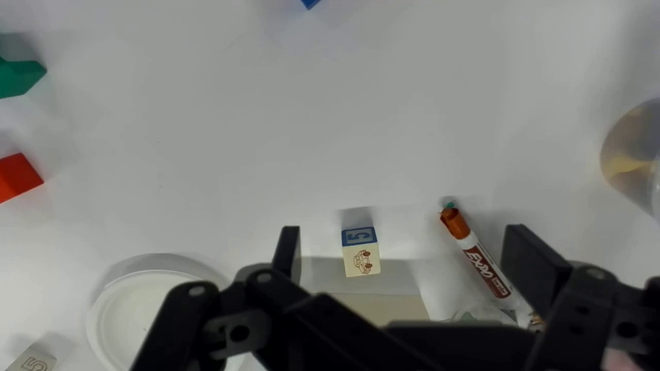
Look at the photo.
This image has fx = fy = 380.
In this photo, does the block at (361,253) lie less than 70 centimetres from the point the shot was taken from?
Yes
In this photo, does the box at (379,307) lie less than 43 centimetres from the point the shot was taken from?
Yes
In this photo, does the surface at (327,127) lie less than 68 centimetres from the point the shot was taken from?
Yes
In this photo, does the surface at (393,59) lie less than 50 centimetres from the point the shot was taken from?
Yes
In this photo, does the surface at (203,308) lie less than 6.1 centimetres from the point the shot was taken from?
No
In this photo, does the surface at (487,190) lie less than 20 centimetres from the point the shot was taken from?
No
